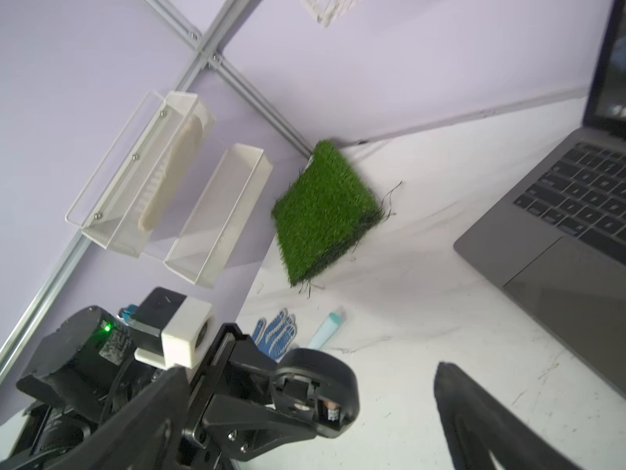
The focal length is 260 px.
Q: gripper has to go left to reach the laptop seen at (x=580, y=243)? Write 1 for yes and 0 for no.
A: 0
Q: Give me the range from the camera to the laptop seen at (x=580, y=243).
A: Around 291 mm.
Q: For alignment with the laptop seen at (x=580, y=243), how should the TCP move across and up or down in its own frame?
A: Right by 299 mm and down by 55 mm.
